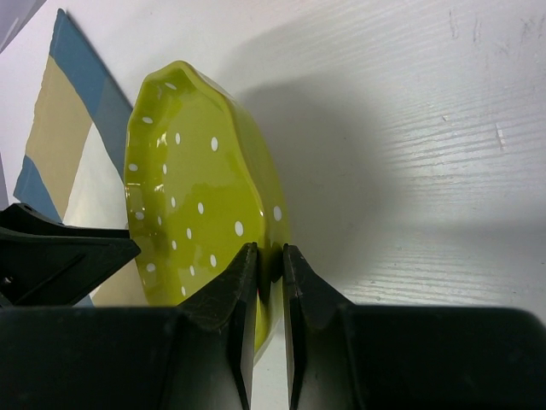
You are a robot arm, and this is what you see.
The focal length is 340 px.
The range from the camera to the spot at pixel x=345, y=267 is 9.0 inches.
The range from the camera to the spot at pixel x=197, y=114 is 7.9 inches.
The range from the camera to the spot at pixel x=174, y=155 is 9.2 inches.
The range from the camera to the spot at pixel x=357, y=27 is 8.1 inches.
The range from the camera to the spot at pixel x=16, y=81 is 22.3 inches.
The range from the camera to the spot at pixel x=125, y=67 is 14.2 inches.
